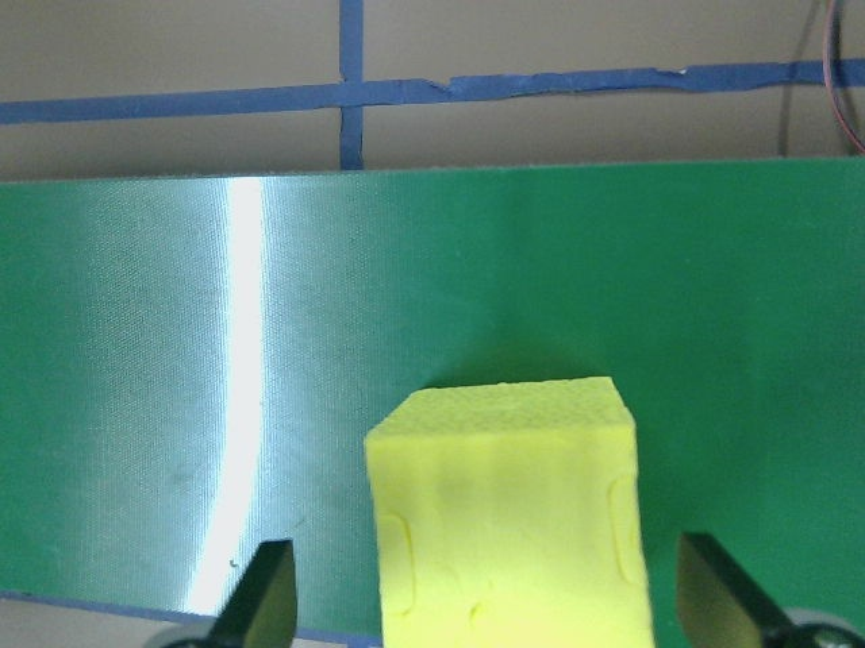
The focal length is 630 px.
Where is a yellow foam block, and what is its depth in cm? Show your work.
Location: (507, 520)
Endpoints: (377, 531), (638, 510)
Size in pixels = sqrt((638 - 377)^2 + (531 - 510)^2) = 262 px
Real size ≈ 5.8 cm
Depth = focal length * real size / size in pixels = 630 * 5.8 / 262 = 13.9 cm
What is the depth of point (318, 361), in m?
0.202
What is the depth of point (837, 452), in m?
0.175
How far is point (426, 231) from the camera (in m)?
0.190
